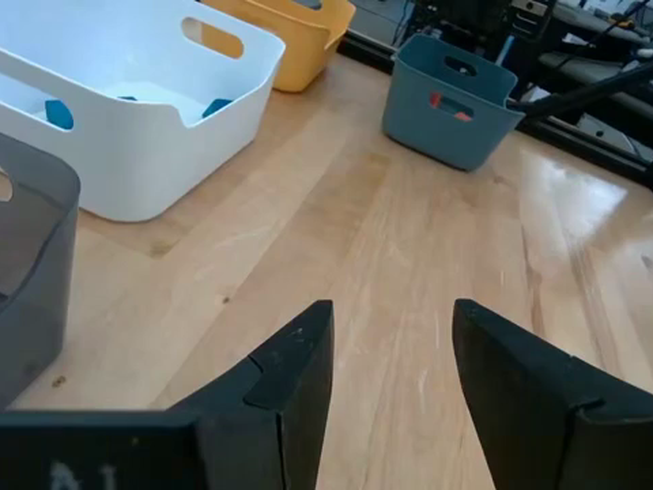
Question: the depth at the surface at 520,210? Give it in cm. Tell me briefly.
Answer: Along the camera's viewing axis, the surface at 520,210 is 44.0 cm out.

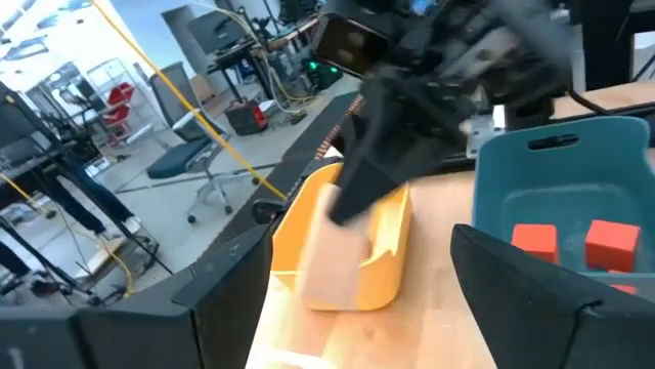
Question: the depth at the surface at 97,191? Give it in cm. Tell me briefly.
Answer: Along the camera's viewing axis, the surface at 97,191 is 248.7 cm out.

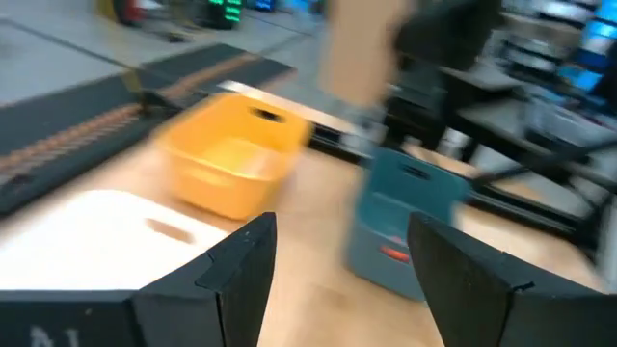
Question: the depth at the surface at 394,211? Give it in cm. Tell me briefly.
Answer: Along the camera's viewing axis, the surface at 394,211 is 47.9 cm out.

